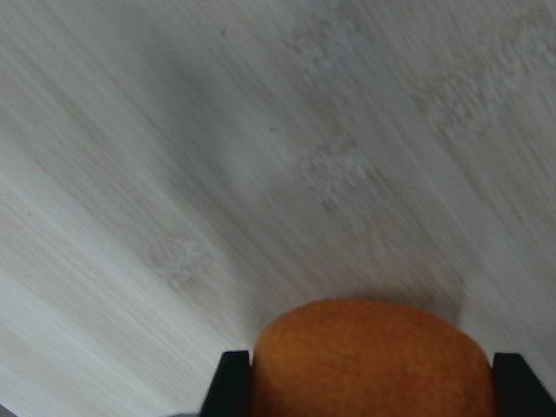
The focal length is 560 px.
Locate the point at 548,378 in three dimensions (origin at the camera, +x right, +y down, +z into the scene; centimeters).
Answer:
(9.0, 5.7, 18.3)

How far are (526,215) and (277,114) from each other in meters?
0.075

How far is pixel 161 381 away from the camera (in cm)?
20.4

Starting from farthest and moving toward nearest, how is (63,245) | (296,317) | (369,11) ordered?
(63,245)
(296,317)
(369,11)

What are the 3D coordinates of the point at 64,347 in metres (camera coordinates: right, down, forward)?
(-0.072, 0.047, 0.200)

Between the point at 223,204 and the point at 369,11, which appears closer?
the point at 369,11

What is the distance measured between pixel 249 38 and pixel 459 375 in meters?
0.093

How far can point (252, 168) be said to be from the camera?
0.153 m

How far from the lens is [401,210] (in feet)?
0.507

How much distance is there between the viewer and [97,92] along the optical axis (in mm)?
146

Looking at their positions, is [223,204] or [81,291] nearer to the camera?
[223,204]

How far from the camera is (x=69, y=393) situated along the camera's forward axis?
0.213m

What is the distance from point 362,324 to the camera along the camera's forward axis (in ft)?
0.461

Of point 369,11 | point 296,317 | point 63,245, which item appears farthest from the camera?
point 63,245

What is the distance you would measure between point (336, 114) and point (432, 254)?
0.172 feet

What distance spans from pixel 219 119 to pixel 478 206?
0.244 feet

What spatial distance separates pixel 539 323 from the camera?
0.563 feet

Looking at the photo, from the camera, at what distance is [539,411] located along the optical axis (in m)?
0.117

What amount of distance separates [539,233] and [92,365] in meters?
0.155

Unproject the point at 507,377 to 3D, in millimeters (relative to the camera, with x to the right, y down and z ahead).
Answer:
(56, 42, 135)

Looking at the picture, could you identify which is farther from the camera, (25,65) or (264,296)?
(264,296)

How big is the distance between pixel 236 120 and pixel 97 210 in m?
0.052

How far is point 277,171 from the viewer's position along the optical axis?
0.152 m
